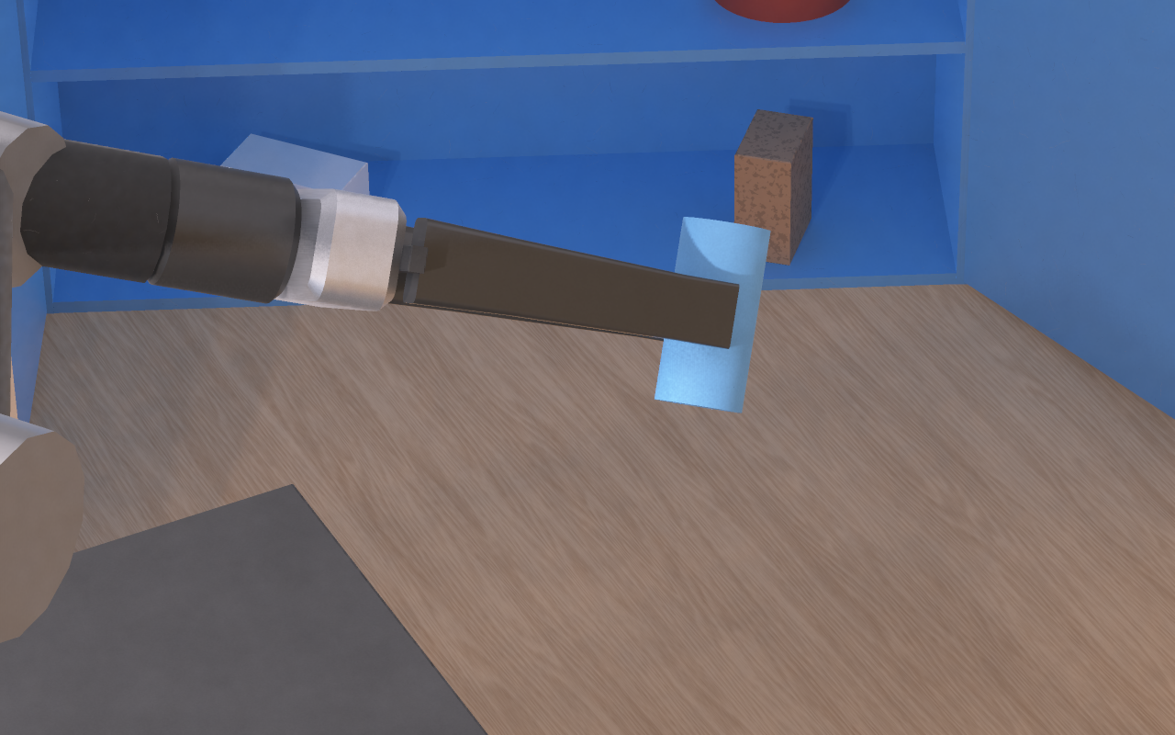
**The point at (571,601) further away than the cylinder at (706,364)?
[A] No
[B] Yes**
B

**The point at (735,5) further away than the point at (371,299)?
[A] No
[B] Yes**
B

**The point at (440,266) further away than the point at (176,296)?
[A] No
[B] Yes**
A

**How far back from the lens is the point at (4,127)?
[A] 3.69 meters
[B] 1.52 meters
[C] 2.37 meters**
B

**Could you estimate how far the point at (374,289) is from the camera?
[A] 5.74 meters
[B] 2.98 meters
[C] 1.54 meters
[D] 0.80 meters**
C

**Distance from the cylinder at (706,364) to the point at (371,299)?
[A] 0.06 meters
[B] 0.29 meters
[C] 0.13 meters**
C

